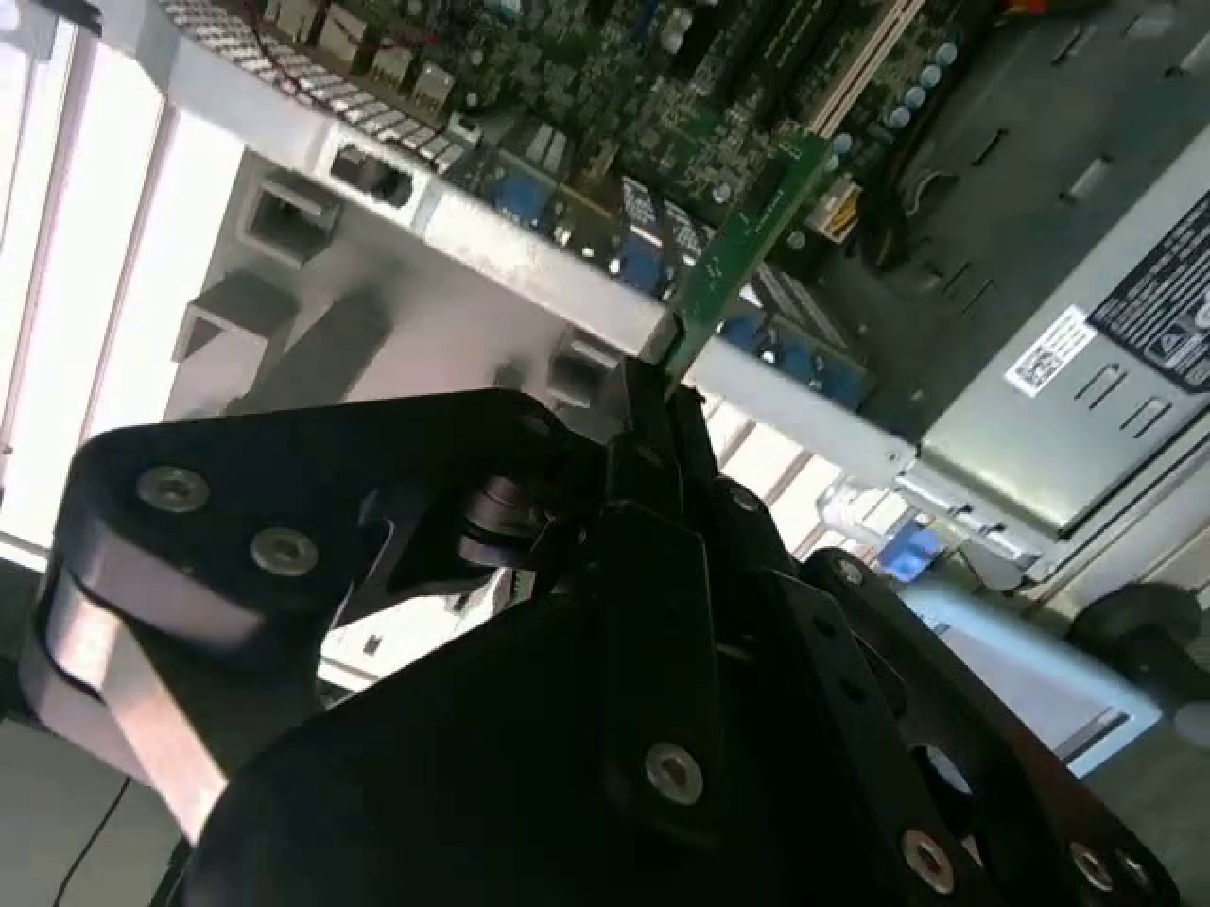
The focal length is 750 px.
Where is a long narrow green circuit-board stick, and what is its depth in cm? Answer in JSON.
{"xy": [791, 178], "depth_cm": 15.2}
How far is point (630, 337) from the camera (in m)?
0.21
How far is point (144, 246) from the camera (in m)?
0.36
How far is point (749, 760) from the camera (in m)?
0.08
